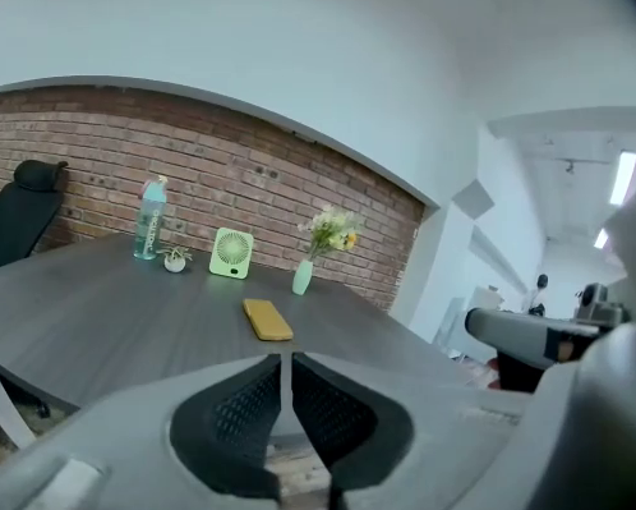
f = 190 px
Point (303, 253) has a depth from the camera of 1.007 meters.
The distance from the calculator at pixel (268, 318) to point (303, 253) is 0.625 meters.
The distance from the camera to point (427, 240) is 1.251 meters.
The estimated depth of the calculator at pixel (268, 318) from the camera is 0.401 meters.
